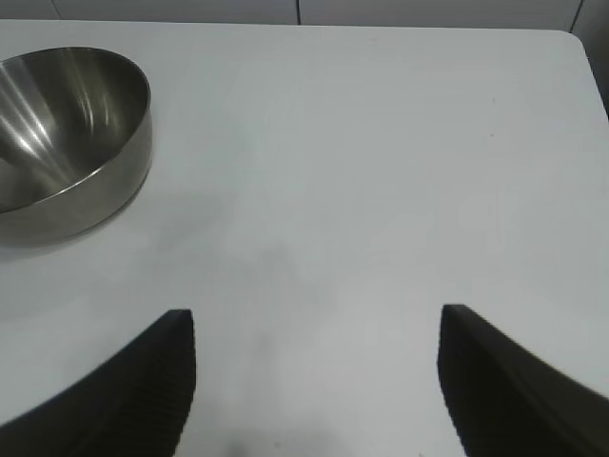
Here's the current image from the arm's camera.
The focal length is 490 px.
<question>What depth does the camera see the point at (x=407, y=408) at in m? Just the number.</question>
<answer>0.27</answer>
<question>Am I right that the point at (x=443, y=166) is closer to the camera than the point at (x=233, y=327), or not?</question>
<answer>nope</answer>
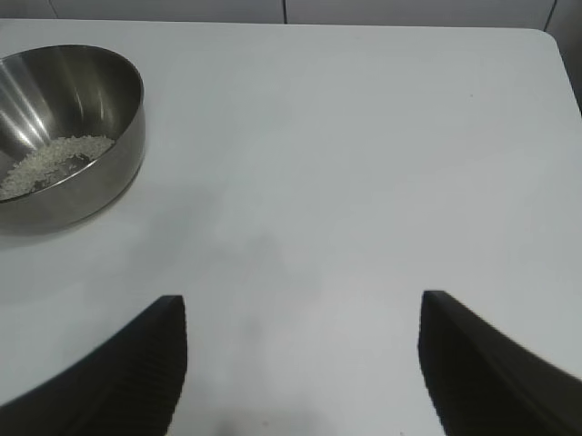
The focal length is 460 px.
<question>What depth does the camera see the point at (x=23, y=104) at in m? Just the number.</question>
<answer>0.41</answer>
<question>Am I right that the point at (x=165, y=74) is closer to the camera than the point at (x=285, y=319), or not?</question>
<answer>nope</answer>
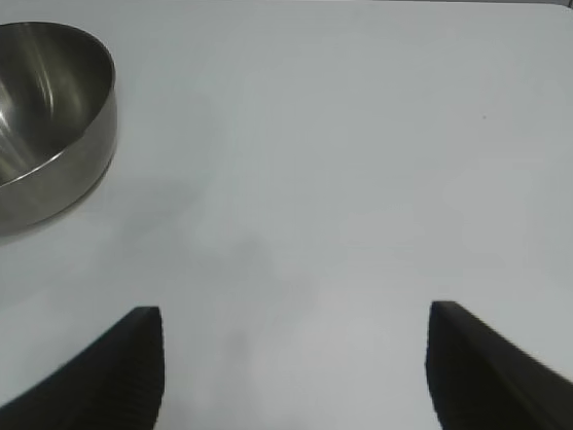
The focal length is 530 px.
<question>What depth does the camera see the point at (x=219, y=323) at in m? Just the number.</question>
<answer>0.31</answer>
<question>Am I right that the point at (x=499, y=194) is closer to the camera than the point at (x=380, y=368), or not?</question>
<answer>nope</answer>
